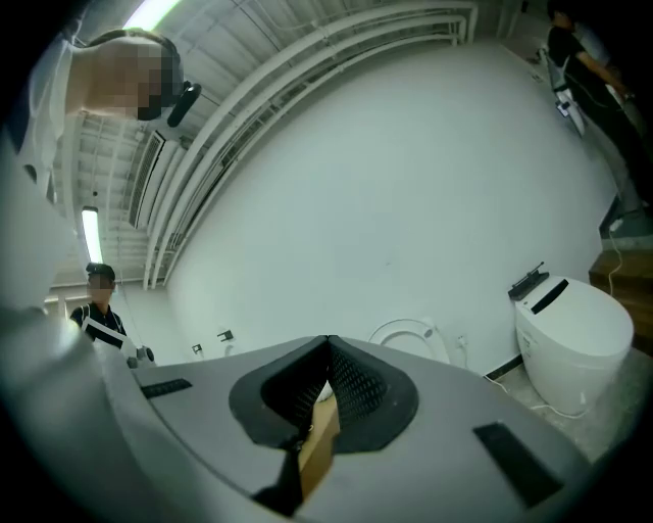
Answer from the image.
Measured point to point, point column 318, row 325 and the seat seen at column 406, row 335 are 57.7 cm apart.
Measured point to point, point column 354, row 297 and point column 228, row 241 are 128.9 cm apart.
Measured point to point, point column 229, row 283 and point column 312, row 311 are 94.2 cm apart.
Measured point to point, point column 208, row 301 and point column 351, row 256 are 176.6 cm apart.
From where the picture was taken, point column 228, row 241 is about 135.5 cm away.
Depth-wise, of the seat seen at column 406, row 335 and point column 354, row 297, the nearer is the seat seen at column 406, row 335.
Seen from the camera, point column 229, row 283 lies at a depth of 135.8 cm.
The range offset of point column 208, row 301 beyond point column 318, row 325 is 56.3 cm.
